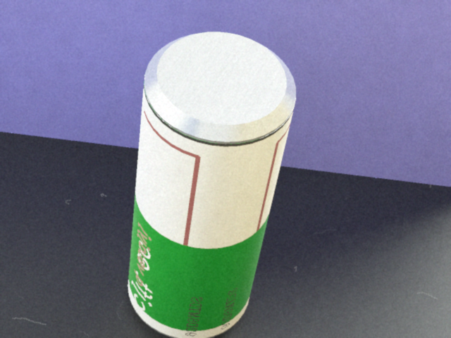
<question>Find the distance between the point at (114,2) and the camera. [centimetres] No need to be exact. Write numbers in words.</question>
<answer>forty-five centimetres</answer>
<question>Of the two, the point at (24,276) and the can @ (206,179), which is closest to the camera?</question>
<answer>the can @ (206,179)</answer>
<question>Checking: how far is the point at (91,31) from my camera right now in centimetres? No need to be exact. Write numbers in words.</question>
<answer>forty-seven centimetres</answer>
